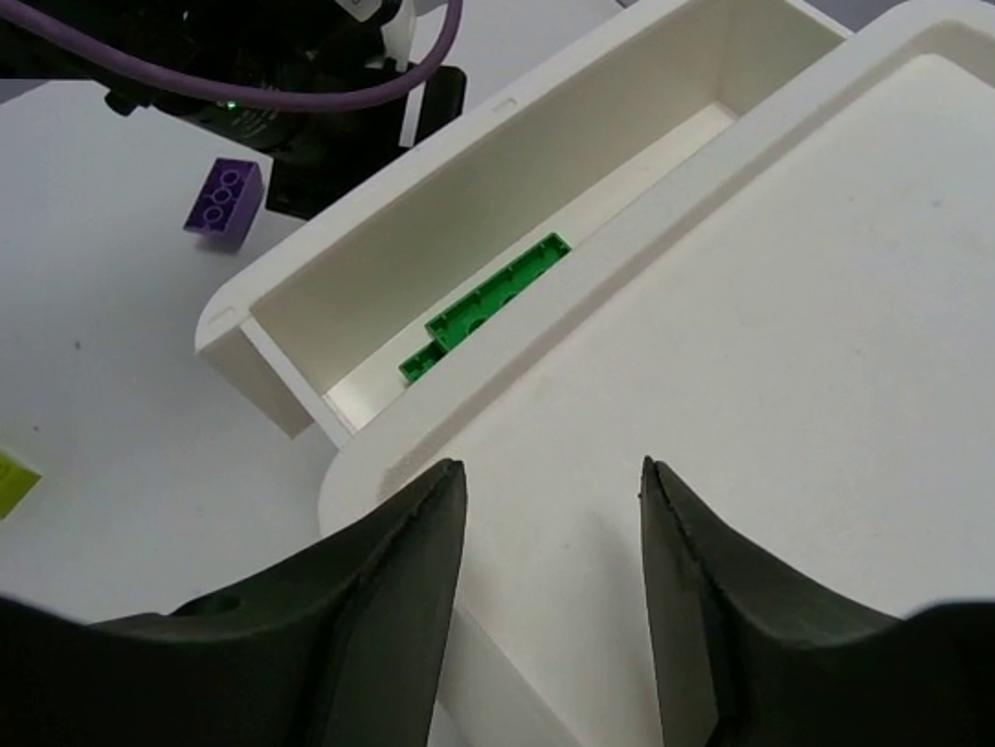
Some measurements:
Query: The green lego at 17,479 - right of the hand or not? True or false?
Result: False.
Query: depth of the green lego at 17,479
A rough figure will do.
Result: 432 mm.
